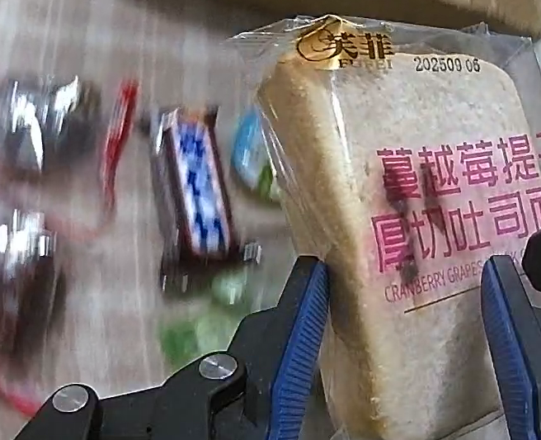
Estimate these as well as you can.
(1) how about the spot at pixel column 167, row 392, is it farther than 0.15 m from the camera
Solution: No
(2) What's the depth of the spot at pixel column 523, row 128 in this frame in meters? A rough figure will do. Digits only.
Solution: 0.13
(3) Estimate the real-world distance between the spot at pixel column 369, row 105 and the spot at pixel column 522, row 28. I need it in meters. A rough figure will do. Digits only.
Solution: 0.19
